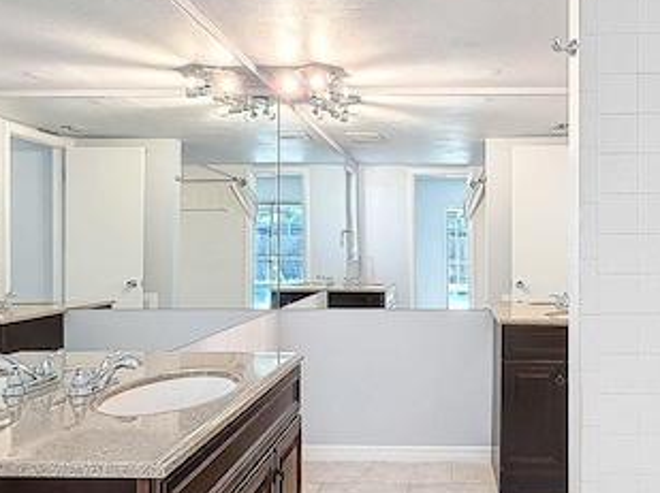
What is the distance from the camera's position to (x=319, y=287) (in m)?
4.28

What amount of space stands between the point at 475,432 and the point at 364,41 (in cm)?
229

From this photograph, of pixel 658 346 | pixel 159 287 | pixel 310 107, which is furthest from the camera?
pixel 310 107

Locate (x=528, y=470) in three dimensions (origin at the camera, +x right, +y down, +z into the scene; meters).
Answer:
(1.00, 1.12, 3.41)

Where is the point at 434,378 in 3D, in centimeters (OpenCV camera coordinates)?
(62, 77, 407)

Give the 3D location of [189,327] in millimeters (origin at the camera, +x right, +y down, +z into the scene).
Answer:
(-611, 362, 3268)

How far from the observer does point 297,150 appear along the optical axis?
163 inches

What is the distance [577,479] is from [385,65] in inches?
92.2

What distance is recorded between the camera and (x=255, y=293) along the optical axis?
3.85 meters

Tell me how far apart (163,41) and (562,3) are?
63.2 inches

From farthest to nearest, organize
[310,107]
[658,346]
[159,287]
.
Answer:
[310,107]
[159,287]
[658,346]

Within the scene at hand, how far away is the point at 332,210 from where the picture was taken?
4320 mm

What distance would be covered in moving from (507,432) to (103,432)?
2362 millimetres

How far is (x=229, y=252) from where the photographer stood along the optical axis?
3658 millimetres

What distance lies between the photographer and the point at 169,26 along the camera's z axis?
2.90 m

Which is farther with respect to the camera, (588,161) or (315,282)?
(315,282)

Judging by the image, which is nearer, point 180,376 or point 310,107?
point 180,376

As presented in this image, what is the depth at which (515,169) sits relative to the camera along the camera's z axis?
13.6 ft

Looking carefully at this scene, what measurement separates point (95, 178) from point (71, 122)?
209 millimetres

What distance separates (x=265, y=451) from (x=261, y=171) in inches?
83.9

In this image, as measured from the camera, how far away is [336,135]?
4.30 metres

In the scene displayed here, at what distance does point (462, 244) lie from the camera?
167 inches

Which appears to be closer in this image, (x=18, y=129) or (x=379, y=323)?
(x=18, y=129)
